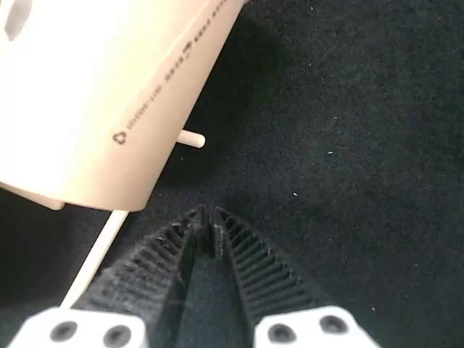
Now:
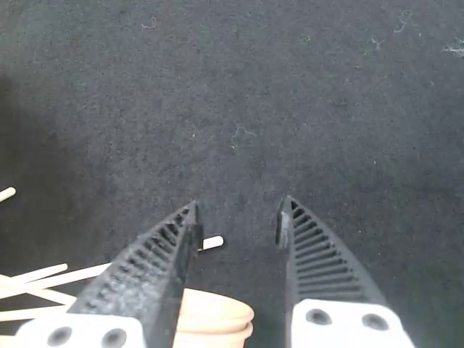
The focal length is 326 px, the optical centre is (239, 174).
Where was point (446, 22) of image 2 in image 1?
out of view
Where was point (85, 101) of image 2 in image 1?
out of view
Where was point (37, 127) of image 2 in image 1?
out of view
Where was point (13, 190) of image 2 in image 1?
out of view
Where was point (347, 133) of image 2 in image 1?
out of view
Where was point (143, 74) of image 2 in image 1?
out of view
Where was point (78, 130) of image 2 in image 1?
out of view
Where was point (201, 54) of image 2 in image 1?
out of view
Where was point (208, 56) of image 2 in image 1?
out of view
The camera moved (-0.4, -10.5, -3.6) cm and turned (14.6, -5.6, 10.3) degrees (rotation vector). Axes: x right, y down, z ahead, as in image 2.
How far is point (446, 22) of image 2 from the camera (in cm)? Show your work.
Same point in image 1: out of view, so can't triangulate
Depth ≈ 21.5 cm
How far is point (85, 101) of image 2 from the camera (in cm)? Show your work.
Same point in image 1: out of view, so can't triangulate
Depth ≈ 23.3 cm
